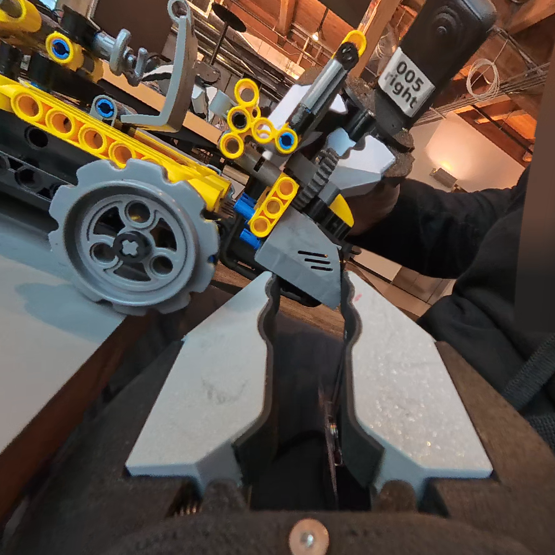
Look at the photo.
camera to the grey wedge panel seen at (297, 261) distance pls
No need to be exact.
I'd say 13 cm.
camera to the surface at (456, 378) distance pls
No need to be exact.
I'd say 8 cm.
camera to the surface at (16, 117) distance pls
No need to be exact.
I'd say 10 cm.
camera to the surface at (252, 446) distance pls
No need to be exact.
I'd say 7 cm.
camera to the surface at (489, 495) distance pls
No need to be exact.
I'd say 5 cm.
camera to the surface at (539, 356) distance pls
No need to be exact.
I'd say 19 cm.
